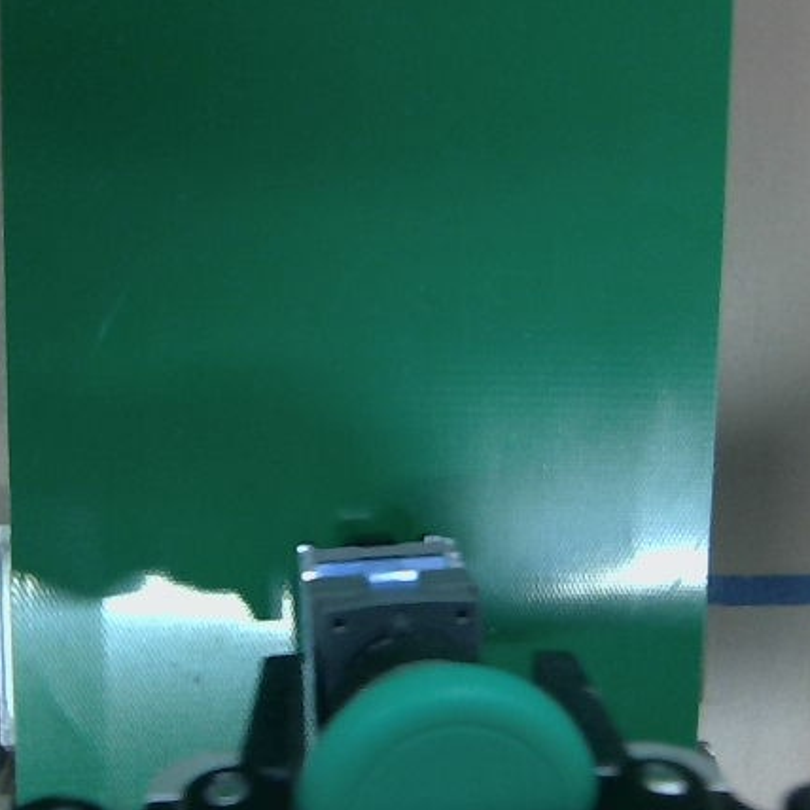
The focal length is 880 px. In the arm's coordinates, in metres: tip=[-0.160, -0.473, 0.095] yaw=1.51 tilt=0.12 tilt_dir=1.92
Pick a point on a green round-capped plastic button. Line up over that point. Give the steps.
Green round-capped plastic button: at (451, 752)
Going straight down, the gripper lands at: (393, 650)
Gap right in the picture: about -0.004 m
Gap up in the picture: about 0.014 m (as if seen from straight overhead; perspective puts the point's pixel below the landing spot)
Picture right, in the arm's axes = (cos(yaw), sin(yaw)) = (cos(1.51), sin(1.51)) = (0.061, 0.998)
Picture up, in the arm's axes = (-sin(yaw), cos(yaw)) = (-0.998, 0.061)
Move = gap right * picture right + gap up * picture up = -0.004 * (0.061, 0.998) + 0.014 * (-0.998, 0.061) = (-0.014, -0.003) m
Goal = tip + move = (-0.160, -0.473) + (-0.014, -0.003) = (-0.174, -0.476) m
Length of the move = sqrt((-0.014)^2 + (-0.003)^2) = 0.014 m
Already lined up (within 0.02 m)? 0.014 < 0.02, so yes
